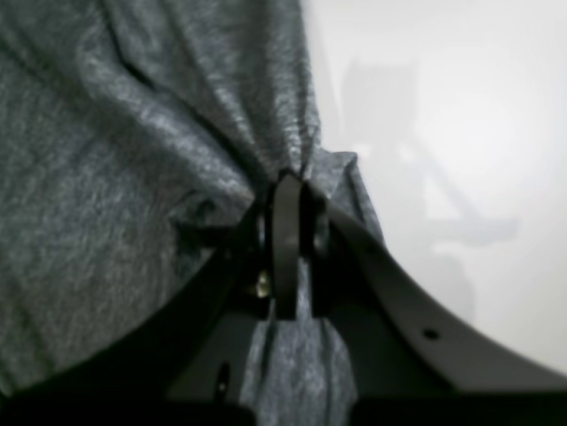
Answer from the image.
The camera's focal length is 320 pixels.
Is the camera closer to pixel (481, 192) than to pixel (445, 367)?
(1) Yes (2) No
2
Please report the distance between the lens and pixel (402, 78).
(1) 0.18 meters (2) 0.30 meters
1
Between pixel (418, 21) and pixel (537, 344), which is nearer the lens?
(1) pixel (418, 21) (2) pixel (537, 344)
1
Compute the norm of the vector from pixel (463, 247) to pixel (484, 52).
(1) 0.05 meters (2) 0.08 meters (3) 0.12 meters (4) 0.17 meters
3
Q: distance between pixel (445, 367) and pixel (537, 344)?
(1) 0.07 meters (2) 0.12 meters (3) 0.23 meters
3
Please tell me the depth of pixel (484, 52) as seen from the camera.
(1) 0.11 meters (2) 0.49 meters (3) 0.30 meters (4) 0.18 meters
4
